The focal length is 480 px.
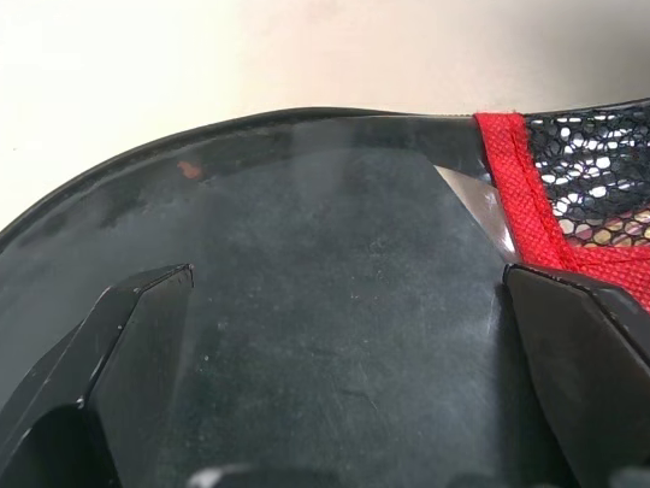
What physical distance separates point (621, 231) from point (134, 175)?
0.126 metres

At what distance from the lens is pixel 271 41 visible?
0.213 meters

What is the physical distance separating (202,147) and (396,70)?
0.096m

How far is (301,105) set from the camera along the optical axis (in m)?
0.186

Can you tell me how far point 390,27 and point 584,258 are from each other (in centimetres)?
14.4

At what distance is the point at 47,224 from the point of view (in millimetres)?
122

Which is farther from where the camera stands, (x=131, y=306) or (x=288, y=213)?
(x=288, y=213)

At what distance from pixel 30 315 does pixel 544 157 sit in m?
0.133

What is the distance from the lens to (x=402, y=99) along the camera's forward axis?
7.16 inches

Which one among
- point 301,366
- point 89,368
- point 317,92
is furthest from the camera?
point 317,92

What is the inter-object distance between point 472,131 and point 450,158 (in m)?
0.010

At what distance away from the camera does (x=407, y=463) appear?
0.294ft

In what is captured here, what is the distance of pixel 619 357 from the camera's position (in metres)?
0.068

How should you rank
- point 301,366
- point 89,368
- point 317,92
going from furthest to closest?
1. point 317,92
2. point 301,366
3. point 89,368

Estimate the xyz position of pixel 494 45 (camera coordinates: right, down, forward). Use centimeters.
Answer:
(6.9, -8.2, 19.5)

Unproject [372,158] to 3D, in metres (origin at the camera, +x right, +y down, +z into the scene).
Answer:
(0.013, -0.023, 0.130)

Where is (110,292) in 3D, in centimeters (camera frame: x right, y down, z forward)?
(-3.5, 0.8, 7.7)

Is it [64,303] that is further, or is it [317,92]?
[317,92]

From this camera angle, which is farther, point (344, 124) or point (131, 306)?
point (344, 124)

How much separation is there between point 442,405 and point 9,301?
101mm

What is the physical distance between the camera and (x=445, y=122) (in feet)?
0.448

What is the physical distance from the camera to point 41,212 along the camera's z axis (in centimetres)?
12.4

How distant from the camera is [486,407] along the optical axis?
9.4 centimetres
